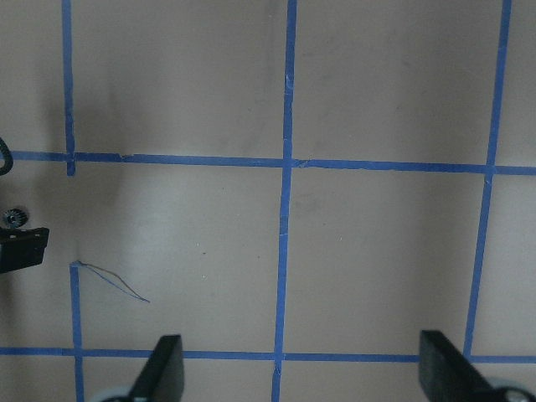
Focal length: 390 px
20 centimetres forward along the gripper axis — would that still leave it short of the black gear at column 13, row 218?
Yes

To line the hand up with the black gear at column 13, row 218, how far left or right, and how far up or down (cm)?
Left 30.9 centimetres and up 0.6 centimetres

